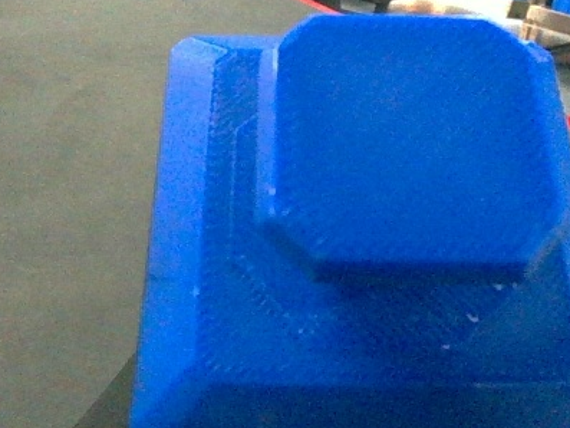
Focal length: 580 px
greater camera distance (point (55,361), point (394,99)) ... Point (55,361)
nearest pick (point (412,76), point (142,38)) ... Point (412,76)
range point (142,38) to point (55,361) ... 69.0 centimeters
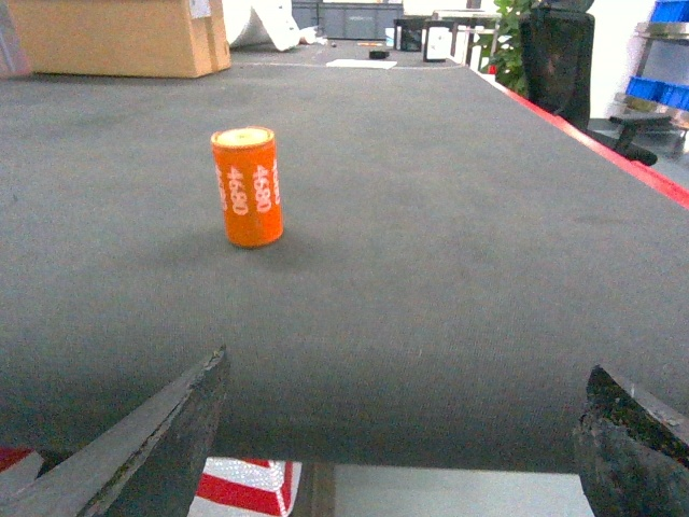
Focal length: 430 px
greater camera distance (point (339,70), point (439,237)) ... Point (339,70)
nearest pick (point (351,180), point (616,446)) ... Point (616,446)
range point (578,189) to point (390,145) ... 25.1 centimeters
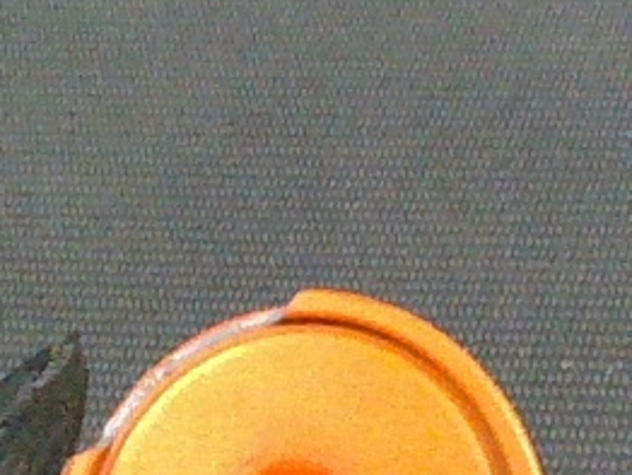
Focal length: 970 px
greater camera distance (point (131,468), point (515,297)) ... Point (515,297)
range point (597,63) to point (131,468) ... 15.3 centimeters
